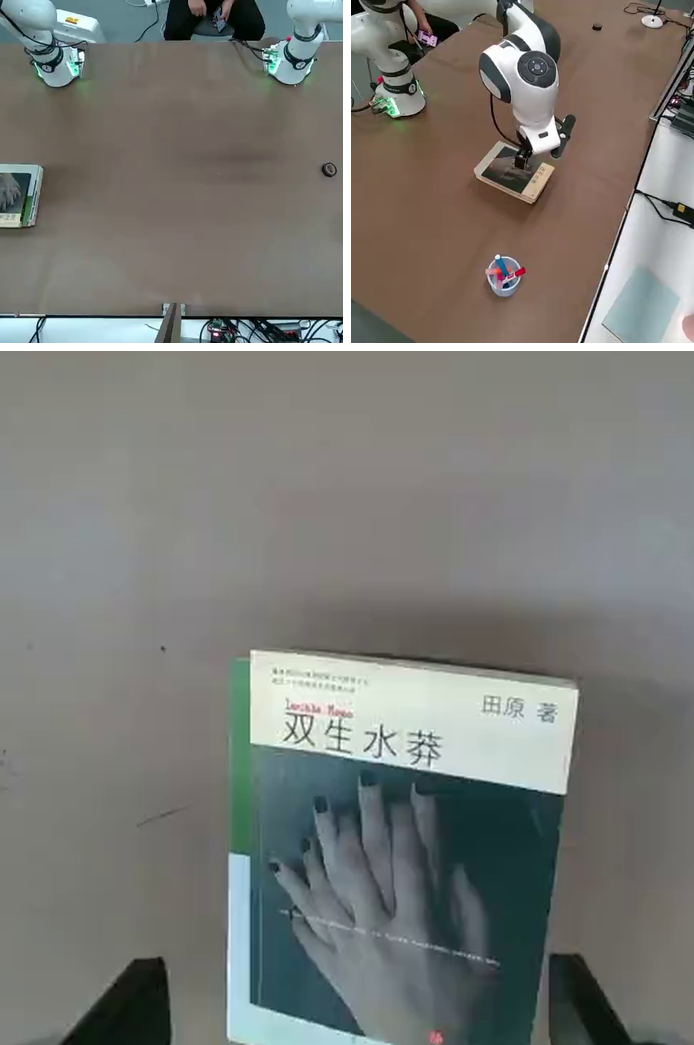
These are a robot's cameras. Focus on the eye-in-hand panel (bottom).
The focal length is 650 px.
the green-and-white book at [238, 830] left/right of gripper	left
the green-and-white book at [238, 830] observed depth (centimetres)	36.9
